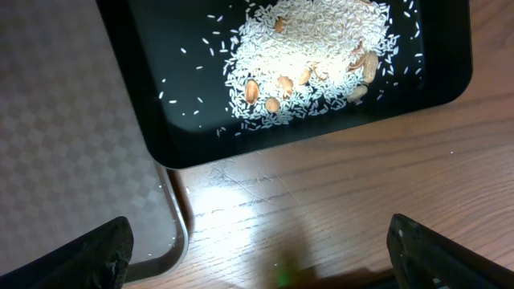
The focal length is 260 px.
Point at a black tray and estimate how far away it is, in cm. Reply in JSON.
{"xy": [185, 129], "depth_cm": 24.9}
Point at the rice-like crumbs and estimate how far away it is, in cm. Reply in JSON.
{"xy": [305, 56], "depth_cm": 23.6}
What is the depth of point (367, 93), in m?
0.25
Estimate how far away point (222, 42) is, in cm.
23.3
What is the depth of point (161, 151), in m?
0.23
